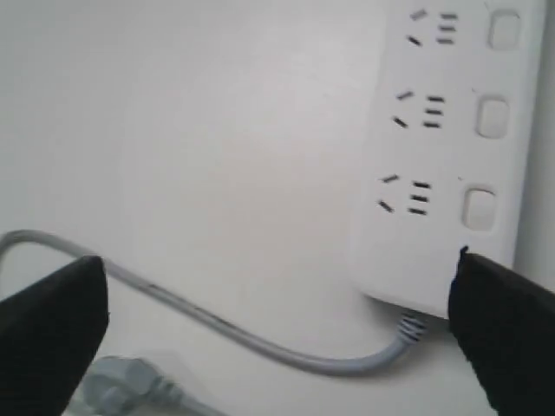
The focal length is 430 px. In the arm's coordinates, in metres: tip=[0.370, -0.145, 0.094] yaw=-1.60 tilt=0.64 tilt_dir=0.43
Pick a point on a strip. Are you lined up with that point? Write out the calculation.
Strip: at (451, 156)
Going straight down, the gripper lands at: (349, 291)
Gap right in the image ~ 0.054 m
Gap up in the image ~ 0.064 m
Image right, in the arm's axes = (cos(yaw), sin(yaw)) = (cos(-1.60), sin(-1.60)) = (-0.029, -1.000)
Image up, in the arm's axes = (-sin(yaw), cos(yaw)) = (1.000, -0.029)
Move = gap right * image right + gap up * image up = 0.054 * (-0.029, -1.000) + 0.064 * (1.000, -0.029) = (0.062, -0.056) m
New position = tip + move = (0.370, -0.145) + (0.062, -0.056) = (0.432, -0.201) m
Distance to move = sqrt(0.062**2 + (-0.056)**2) = 0.084 m
Lined up (within 0.02 m)? 0.084 >= 0.02, so no
